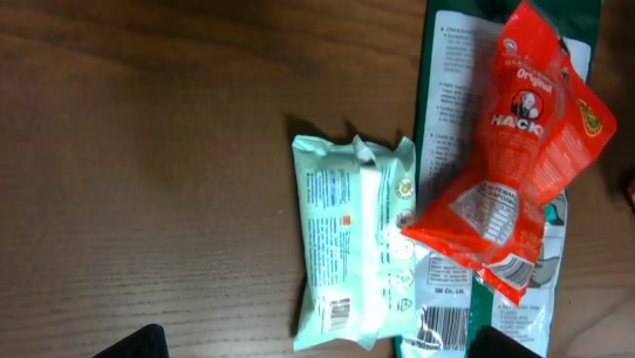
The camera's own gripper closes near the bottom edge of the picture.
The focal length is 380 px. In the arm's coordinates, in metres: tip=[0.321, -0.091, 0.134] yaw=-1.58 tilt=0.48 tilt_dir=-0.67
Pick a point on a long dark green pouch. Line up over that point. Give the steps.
Long dark green pouch: at (459, 306)
Going straight down, the gripper lands at: (241, 247)
Error right in the image ~ 0.148 m
Error up in the image ~ -0.046 m
Image right, in the arm's axes = (cos(yaw), sin(yaw)) = (cos(-1.58), sin(-1.58)) = (-0.009, -1.000)
Image up, in the arm's axes = (-sin(yaw), cos(yaw)) = (1.000, -0.009)
Move = error right * image right + error up * image up = 0.148 * (-0.009, -1.000) + (-0.046) * (1.000, -0.009) = (-0.047, -0.148) m
Goal = tip + move = (0.321, -0.091) + (-0.047, -0.148) = (0.274, -0.239) m
Length of the move = sqrt((-0.047)**2 + (-0.148)**2) = 0.155 m
Lined up before the move (within 0.02 m)? 0.155 >= 0.02, so no
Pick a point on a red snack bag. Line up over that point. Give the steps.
Red snack bag: at (545, 122)
Going straight down, the gripper lands at: (241, 247)
Error right in the image ~ 0.160 m
Error up in the image ~ 0.075 m
Image right, in the arm's axes = (cos(yaw), sin(yaw)) = (cos(-1.58), sin(-1.58)) = (-0.009, -1.000)
Image up, in the arm's axes = (-sin(yaw), cos(yaw)) = (1.000, -0.009)
Move = error right * image right + error up * image up = 0.160 * (-0.009, -1.000) + 0.075 * (1.000, -0.009) = (0.074, -0.161) m
Goal = tip + move = (0.321, -0.091) + (0.074, -0.161) = (0.395, -0.252) m
Length of the move = sqrt(0.074**2 + (-0.161)**2) = 0.177 m
Lined up before the move (within 0.02 m)? 0.177 >= 0.02, so no
